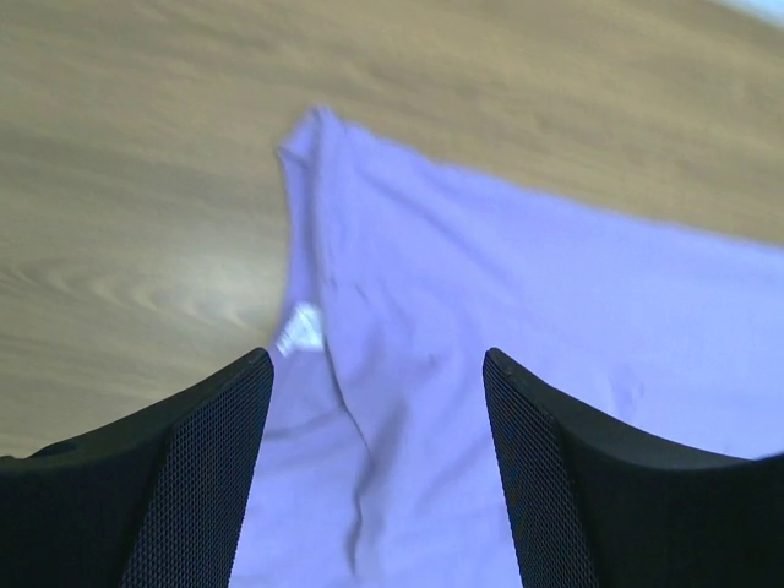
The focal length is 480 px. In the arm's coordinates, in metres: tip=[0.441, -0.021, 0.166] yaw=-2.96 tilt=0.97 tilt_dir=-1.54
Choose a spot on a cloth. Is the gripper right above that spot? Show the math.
Cloth: pixel (425, 263)
Where the gripper would land: (336, 349)
Gap right in the image ~ 0.054 m
Gap up in the image ~ 0.053 m
Image right, in the arm's axes = (cos(yaw), sin(yaw)) = (cos(-2.96), sin(-2.96)) = (-0.984, -0.181)
Image up, in the arm's axes = (-sin(yaw), cos(yaw)) = (0.181, -0.984)
Move = gap right * image right + gap up * image up = 0.054 * (-0.984, -0.181) + 0.053 * (0.181, -0.984) = (-0.044, -0.062) m
Target = tip + move = (0.441, -0.021) + (-0.044, -0.062) = (0.397, -0.083) m
Length of the move = sqrt((-0.044)**2 + (-0.062)**2) = 0.076 m
Lined up (within 0.02 m)? 0.076 >= 0.02, so no
